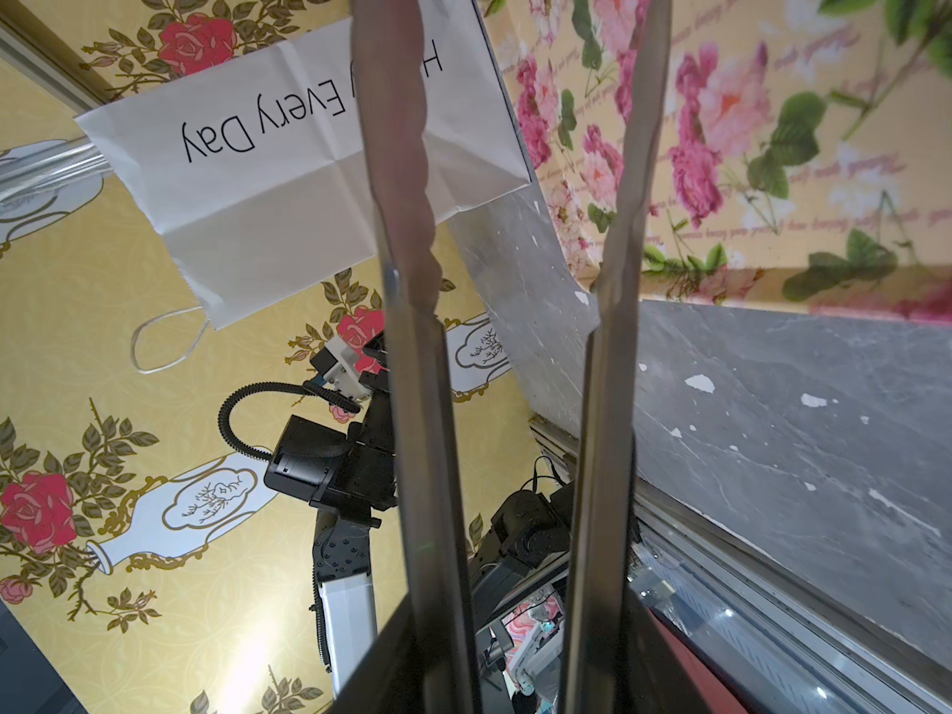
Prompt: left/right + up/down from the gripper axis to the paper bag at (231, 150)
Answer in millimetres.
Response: left 198 mm and up 88 mm

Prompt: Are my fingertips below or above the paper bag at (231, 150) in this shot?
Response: below

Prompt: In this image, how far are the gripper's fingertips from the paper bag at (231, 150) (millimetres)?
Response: 339 mm

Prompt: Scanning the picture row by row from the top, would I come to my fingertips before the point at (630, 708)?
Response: yes

